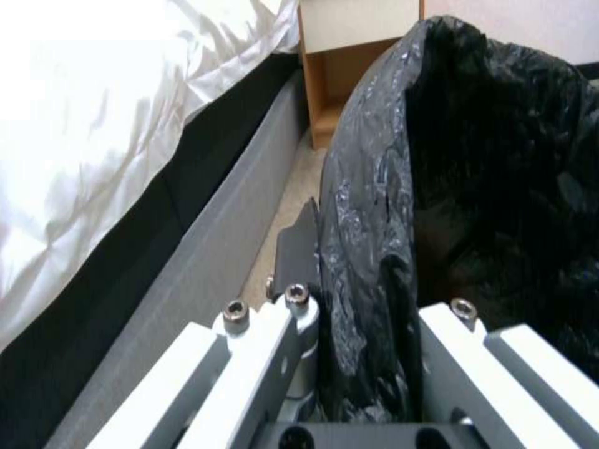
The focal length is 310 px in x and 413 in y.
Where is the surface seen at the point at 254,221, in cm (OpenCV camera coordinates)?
(-11.7, -0.1, 80.8)

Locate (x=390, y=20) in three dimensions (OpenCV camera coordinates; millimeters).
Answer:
(290, -477, 955)

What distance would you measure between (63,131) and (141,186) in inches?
4.52

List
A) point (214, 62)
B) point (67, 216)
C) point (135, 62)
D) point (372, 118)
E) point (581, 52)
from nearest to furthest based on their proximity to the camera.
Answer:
point (372, 118) < point (67, 216) < point (135, 62) < point (214, 62) < point (581, 52)

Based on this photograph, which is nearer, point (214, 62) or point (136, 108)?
point (136, 108)

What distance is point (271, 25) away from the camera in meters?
0.790

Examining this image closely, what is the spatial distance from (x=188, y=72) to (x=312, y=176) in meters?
0.594

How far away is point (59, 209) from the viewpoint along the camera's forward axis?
30.6 cm

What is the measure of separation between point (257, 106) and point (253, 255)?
1.133 feet

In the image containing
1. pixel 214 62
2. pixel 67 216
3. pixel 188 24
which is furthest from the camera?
pixel 214 62

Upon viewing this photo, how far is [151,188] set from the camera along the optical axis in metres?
0.512

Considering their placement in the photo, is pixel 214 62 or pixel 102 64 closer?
pixel 102 64

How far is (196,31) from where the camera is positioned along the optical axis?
1.764 feet

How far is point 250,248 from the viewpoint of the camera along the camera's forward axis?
0.783 meters

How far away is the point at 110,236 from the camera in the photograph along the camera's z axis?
1.413ft

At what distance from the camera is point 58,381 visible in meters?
0.363

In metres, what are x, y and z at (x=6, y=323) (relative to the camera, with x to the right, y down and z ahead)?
(-0.261, 0.068, 0.268)

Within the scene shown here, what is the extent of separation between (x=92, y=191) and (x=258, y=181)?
51.6 centimetres

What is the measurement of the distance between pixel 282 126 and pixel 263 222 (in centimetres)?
30.7

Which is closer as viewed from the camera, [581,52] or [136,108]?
[136,108]

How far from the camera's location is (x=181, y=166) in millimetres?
587

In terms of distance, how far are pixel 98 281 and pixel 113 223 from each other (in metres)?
0.081

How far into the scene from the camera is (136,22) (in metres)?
0.407
